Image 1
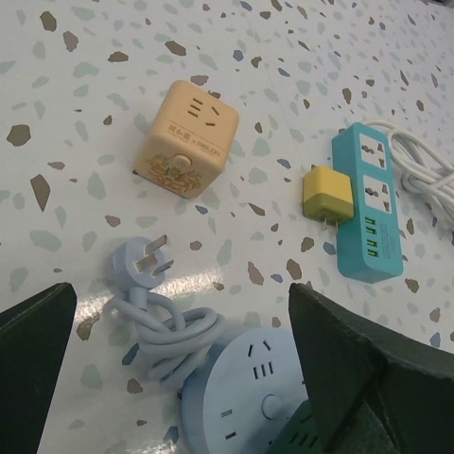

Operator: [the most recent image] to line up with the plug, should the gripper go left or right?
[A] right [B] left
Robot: [B] left
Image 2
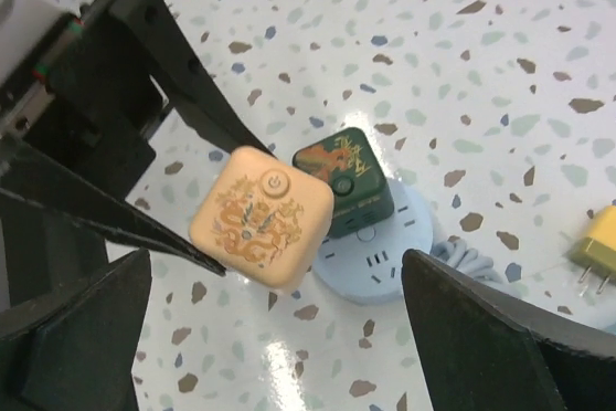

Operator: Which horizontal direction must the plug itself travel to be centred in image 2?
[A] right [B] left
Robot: [B] left
